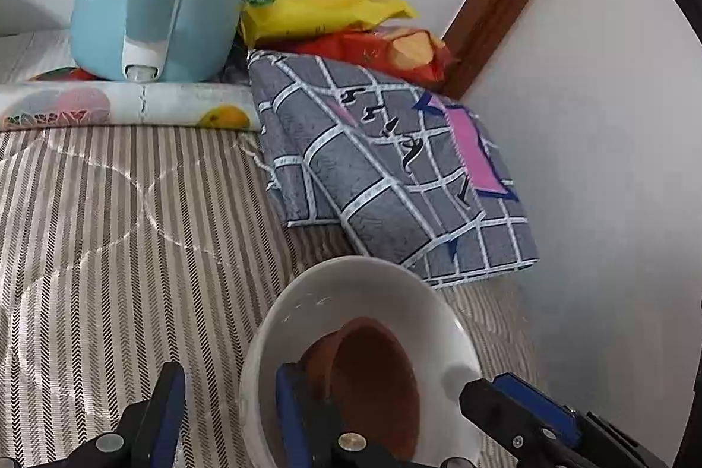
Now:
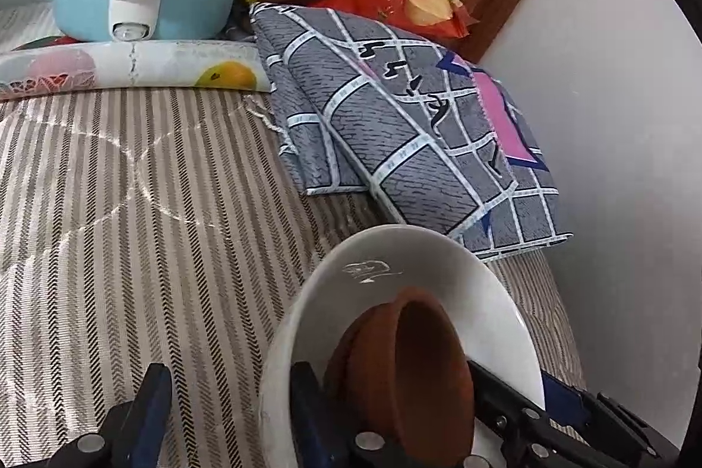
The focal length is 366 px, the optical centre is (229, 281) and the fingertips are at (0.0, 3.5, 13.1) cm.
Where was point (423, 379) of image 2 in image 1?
[372, 393]
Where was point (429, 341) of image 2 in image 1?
[378, 360]
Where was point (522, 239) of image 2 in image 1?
[488, 265]
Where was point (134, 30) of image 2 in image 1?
[145, 72]
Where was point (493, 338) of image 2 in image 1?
[442, 357]
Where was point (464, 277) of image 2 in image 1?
[415, 302]
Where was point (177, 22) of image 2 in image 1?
[182, 65]
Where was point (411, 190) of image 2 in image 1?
[372, 226]
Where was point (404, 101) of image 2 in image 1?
[379, 142]
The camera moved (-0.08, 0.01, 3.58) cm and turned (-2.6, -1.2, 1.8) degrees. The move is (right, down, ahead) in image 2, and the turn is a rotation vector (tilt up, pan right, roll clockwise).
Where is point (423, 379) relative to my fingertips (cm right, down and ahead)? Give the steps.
Match in image 1: (372, 393)
Lens distortion: too large to triangulate
Estimated depth ~ 12.2 cm
Right of the camera ~ 7.4 cm
Down from the camera ~ 3.8 cm
Offset = (right, down, depth) - fingertips = (7.4, 3.8, 12.2) - (0.0, 3.5, 13.1) = (7.4, 0.3, -0.9) cm
Between the fingers? no
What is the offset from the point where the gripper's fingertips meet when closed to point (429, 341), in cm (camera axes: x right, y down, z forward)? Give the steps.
Match in image 1: (378, 360)
Lens distortion: too large to triangulate
Estimated depth ~ 12.1 cm
Right of the camera ~ 7.4 cm
Down from the camera ~ 2.3 cm
Offset = (right, down, depth) - fingertips = (7.4, 2.3, 12.1) - (0.0, 3.5, 13.1) = (7.4, -1.2, -1.0) cm
Between the fingers? no
